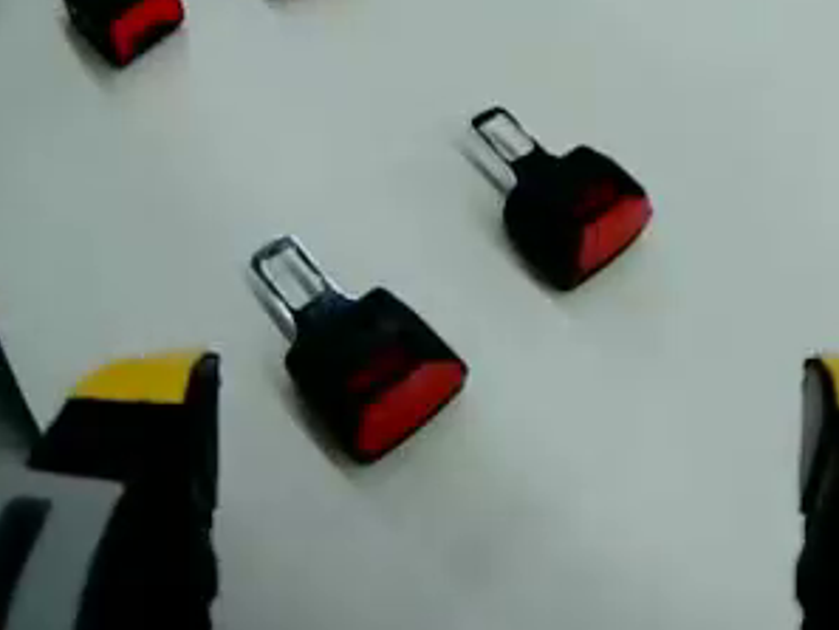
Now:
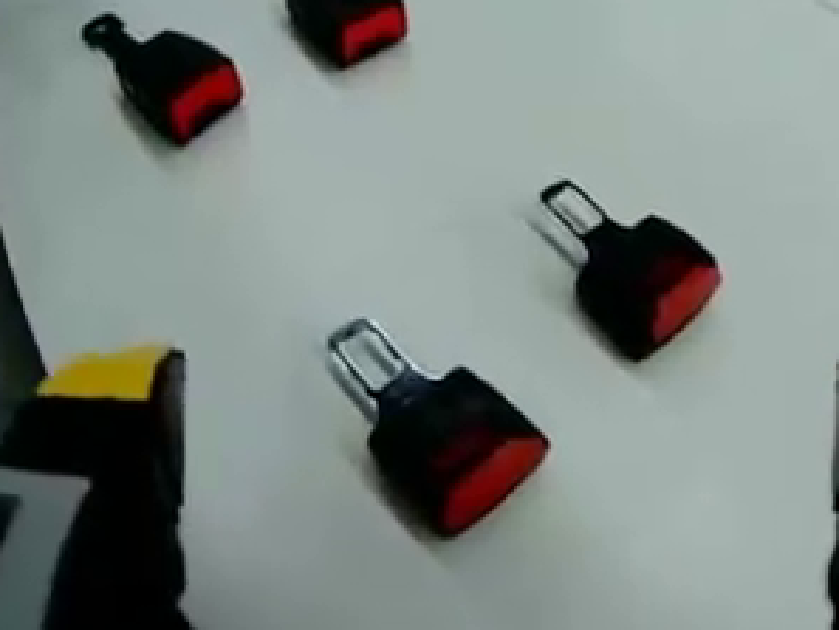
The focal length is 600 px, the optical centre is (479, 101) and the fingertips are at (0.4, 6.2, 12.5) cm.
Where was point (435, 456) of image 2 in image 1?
[351, 378]
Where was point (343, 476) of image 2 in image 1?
[261, 396]
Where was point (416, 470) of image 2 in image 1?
[333, 392]
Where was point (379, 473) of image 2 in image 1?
[297, 394]
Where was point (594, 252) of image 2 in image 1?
[522, 179]
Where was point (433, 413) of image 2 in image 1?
[351, 334]
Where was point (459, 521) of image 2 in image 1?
[374, 446]
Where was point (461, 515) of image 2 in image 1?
[377, 440]
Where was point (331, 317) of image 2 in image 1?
[257, 236]
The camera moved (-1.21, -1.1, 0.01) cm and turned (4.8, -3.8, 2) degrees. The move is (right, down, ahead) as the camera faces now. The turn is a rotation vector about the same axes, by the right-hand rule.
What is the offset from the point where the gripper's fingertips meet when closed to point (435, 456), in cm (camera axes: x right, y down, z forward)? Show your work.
In image 1: (351, 378)
Lens distortion: too large to triangulate
Depth by eye: about 16.7 cm
Right of the camera: about -1.4 cm
Down from the camera: about 11.4 cm
Offset = (right, down, depth) - fingertips = (-1.4, 11.4, 16.7) - (0.4, 6.2, 12.5) = (-1.8, 5.2, 4.2) cm
If I closed now, would that point be between the fingertips? no
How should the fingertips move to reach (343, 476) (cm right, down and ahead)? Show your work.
In image 1: (261, 396)
Lens distortion: too large to triangulate
Depth by eye: about 18.1 cm
Right of the camera: about -4.9 cm
Down from the camera: about 13.5 cm
Offset = (right, down, depth) - fingertips = (-4.9, 13.5, 18.1) - (0.4, 6.2, 12.5) = (-5.3, 7.3, 5.6) cm
If I closed now, would that point be between the fingertips? no
